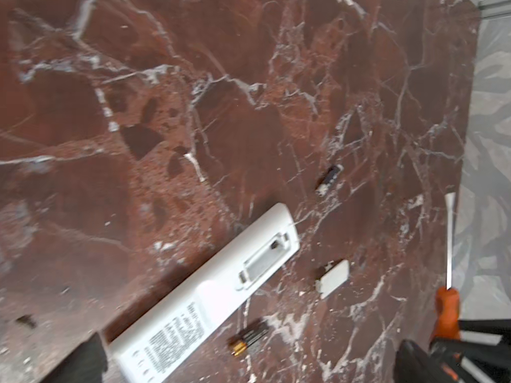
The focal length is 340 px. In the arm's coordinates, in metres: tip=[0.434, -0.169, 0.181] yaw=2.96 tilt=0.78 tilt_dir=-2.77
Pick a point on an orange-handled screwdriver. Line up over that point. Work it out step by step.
Orange-handled screwdriver: at (446, 299)
Spot straight below the gripper: (77, 233)
Offset right in the image ≈ 0.312 m
Offset up in the image ≈ -0.095 m
Image right, in the arm's axes = (cos(yaw), sin(yaw)) = (cos(2.96), sin(2.96)) = (-0.984, 0.181)
Image up, in the arm's axes = (-sin(yaw), cos(yaw)) = (-0.181, -0.984)
Move = offset right · image right + offset up · image up = 0.312 · (-0.984, 0.181) + (-0.095) · (-0.181, -0.984) = (-0.290, 0.150) m
Goal = tip + move = (0.434, -0.169) + (-0.290, 0.150) = (0.144, -0.019) m
Distance to move = √((-0.290)² + 0.150²) = 0.326 m
Lined up to begin with (within 0.02 m)? 0.326 ≥ 0.02, so no
